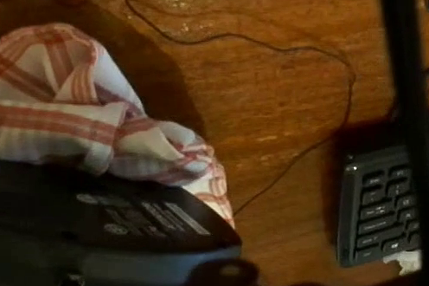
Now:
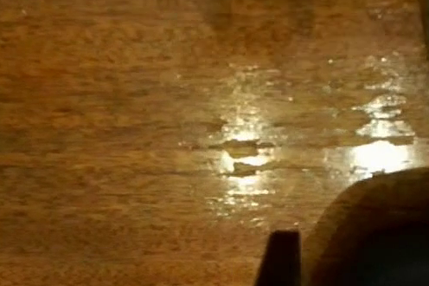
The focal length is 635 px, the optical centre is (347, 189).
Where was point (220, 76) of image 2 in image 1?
out of view
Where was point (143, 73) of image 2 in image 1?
out of view
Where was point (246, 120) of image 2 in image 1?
out of view
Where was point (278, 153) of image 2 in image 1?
out of view
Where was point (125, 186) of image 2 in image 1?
out of view
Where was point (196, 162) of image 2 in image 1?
out of view
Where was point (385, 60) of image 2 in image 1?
out of view
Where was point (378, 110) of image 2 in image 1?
out of view
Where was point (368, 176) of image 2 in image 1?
out of view
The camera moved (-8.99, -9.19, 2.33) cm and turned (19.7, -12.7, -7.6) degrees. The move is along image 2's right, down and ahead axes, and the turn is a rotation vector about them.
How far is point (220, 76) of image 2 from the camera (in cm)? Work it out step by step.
Match in image 1: out of view, so can't triangulate
Depth ≈ 22.4 cm
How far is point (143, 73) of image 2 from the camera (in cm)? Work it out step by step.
Match in image 1: out of view, so can't triangulate
Depth ≈ 22.1 cm
